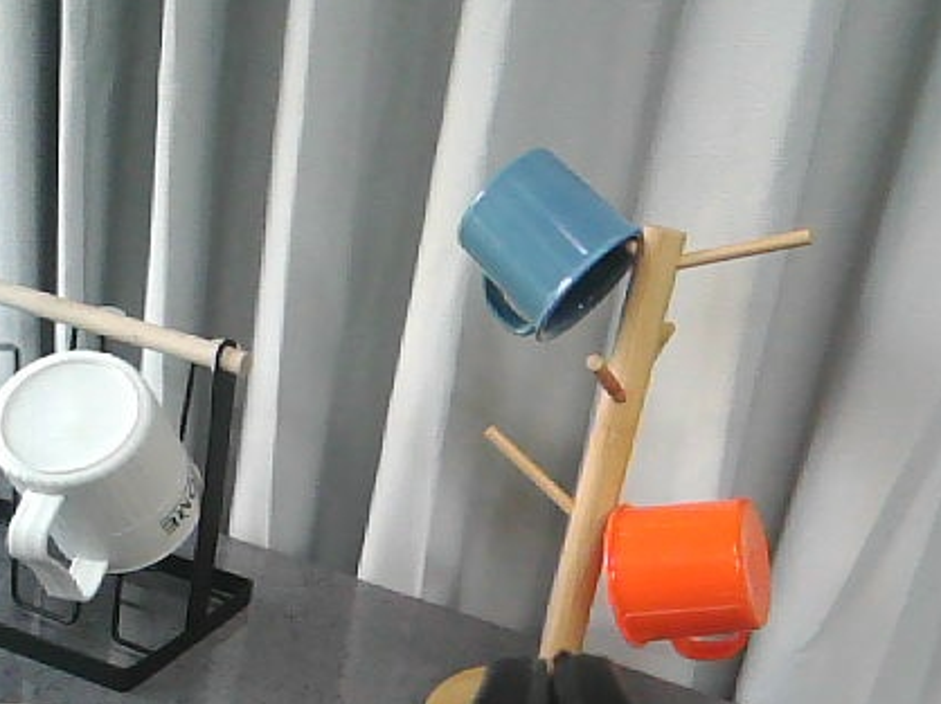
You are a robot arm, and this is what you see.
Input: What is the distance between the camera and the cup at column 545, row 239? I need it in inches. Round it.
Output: 21 inches
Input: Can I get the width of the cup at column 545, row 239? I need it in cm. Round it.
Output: 8 centimetres
